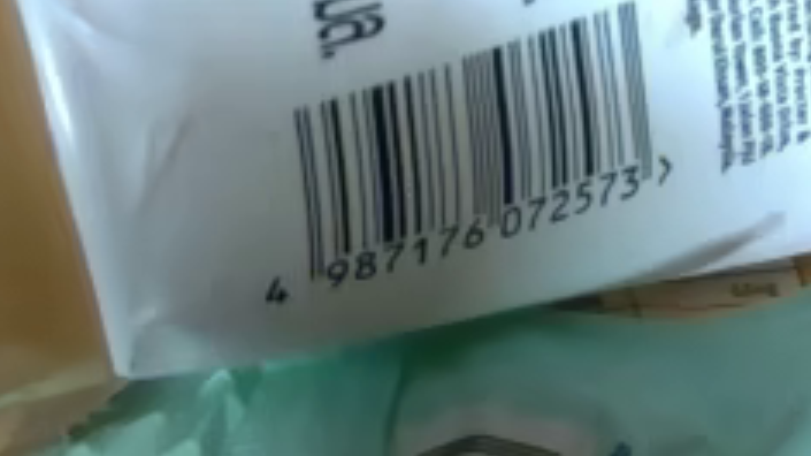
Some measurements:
How far from the camera would you say the black barcode at pixel x=519, y=126 is? Tell me briefly. -> Close to 0.072 m.
What would the black barcode at pixel x=519, y=126 measure tip to tip? Answer in a sentence. -> It comes to about 0.023 m.
